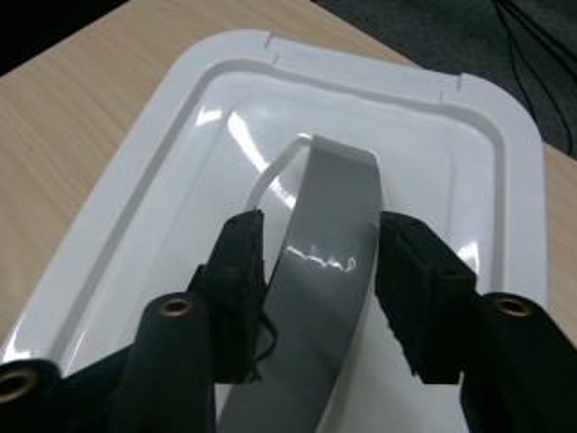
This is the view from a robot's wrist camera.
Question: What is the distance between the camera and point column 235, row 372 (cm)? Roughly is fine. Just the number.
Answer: 8

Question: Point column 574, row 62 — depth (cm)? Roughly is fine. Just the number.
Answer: 126

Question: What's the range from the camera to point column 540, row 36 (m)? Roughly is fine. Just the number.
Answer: 1.30

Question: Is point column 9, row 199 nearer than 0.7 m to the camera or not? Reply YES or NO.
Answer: YES.

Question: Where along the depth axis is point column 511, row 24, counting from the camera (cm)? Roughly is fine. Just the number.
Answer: 133

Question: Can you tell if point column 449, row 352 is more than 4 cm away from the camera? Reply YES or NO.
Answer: YES.

